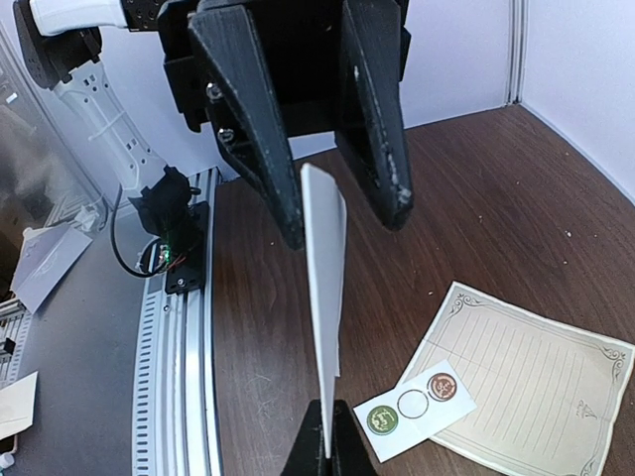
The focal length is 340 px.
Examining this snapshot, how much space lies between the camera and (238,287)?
470 millimetres

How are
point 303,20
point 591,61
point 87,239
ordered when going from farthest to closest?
1. point 87,239
2. point 591,61
3. point 303,20

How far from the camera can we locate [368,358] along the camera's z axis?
362 millimetres

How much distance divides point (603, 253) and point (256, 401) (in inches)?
19.94

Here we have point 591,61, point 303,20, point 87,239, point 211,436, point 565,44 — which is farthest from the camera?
point 87,239

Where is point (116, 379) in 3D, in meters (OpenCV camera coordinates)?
(-0.300, 0.209, 0.397)

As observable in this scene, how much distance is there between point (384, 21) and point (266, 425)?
14.82 inches

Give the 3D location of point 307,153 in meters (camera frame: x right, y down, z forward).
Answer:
(-0.031, -0.167, 0.667)

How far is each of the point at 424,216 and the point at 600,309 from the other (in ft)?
0.946

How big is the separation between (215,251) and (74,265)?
0.369m

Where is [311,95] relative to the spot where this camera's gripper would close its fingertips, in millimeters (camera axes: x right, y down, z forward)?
(-6, -114, 43)

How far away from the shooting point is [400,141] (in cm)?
8.6

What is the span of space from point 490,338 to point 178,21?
0.397 m

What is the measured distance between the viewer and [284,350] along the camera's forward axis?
390 millimetres

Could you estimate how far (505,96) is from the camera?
69.8 centimetres

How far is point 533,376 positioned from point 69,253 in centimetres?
86.2

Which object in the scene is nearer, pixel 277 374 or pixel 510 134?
pixel 277 374

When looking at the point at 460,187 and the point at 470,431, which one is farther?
the point at 460,187

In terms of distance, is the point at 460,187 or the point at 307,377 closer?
the point at 307,377

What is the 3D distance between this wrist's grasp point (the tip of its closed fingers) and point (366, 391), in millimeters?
275

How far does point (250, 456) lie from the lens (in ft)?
1.008

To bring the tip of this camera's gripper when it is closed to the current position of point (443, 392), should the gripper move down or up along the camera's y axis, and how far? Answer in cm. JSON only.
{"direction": "down", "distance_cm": 11.1}

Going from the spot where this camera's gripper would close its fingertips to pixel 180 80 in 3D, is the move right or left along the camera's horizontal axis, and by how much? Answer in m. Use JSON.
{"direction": "left", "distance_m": 0.062}

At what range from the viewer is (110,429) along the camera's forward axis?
0.343 m

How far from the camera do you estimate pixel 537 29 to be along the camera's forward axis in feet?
1.690

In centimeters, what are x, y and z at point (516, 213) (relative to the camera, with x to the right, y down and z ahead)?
(29.2, -3.3, 44.9)

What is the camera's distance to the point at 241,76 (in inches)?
3.33
